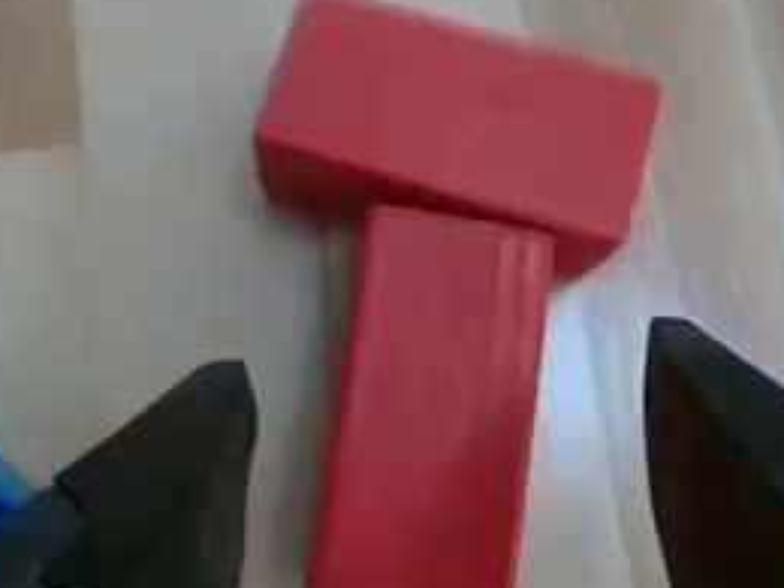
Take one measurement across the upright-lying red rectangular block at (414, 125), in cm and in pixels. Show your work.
True span ≈ 5.8 cm
Edge pixels: (273, 88), (637, 184)
Span in pixels = √((637 - 273)² + (184 - 88)²) = 376 px
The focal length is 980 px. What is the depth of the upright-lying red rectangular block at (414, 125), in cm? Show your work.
Depth = focal length · true span / span in pixels = 980 · 5.8 / 376 = 15.1 cm
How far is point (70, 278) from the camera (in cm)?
18.0
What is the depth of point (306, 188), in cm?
16.9
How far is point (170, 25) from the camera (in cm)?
19.2
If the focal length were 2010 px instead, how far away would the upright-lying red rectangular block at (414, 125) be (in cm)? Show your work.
Depth = focal length · true span / span in pixels = 2010 · 5.8 / 376 = 31.0 cm
